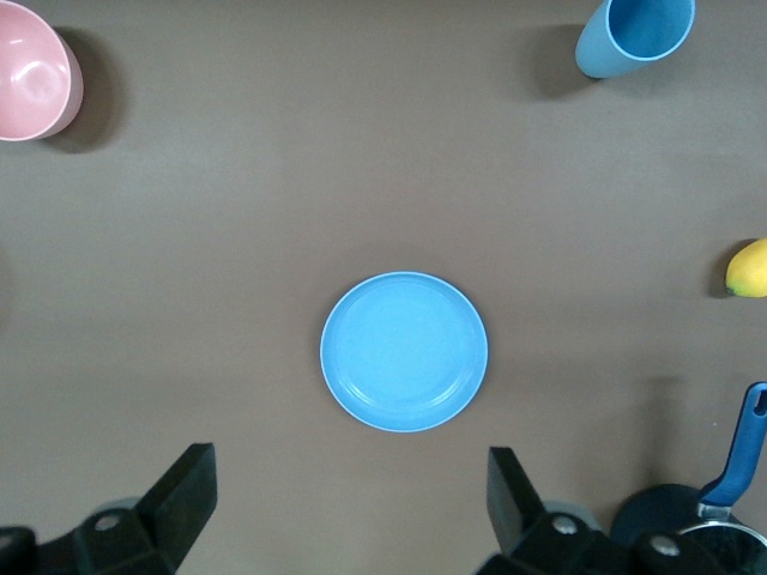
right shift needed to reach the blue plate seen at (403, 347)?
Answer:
yes
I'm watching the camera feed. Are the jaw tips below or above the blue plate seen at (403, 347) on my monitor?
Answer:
below
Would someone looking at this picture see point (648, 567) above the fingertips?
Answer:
no
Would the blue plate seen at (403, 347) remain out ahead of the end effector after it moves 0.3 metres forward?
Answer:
yes
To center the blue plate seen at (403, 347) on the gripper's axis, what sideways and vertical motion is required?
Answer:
0.035 metres to the right, 0.058 metres down
